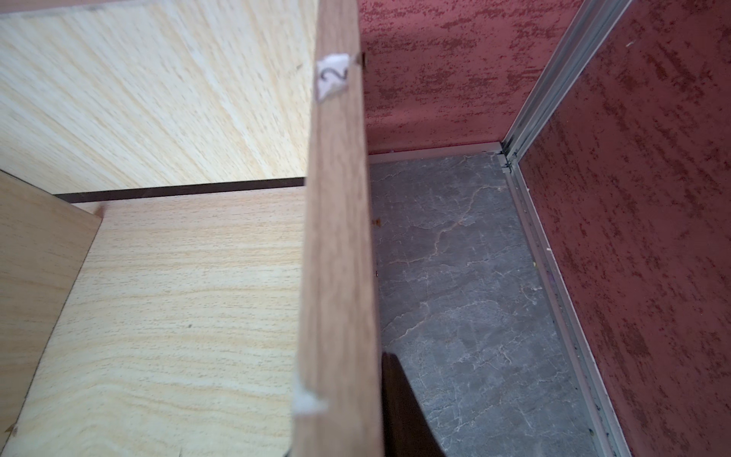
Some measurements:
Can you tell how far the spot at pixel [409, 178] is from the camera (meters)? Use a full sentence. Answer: Looking through the camera, the spot at pixel [409, 178] is about 0.472 meters away.
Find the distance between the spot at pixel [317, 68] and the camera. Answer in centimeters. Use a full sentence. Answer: Seen from the camera, the spot at pixel [317, 68] lies at a depth of 6.6 centimeters.
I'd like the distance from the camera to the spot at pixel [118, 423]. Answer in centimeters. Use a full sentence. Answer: From the lens, the spot at pixel [118, 423] is about 12.7 centimeters away.
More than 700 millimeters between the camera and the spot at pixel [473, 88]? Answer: no
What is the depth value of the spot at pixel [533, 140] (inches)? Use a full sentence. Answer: The camera sees the spot at pixel [533, 140] at a depth of 18.7 inches.
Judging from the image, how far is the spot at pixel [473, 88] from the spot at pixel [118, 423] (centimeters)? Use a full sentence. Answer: The actual distance between the spot at pixel [473, 88] and the spot at pixel [118, 423] is close to 50.6 centimeters.
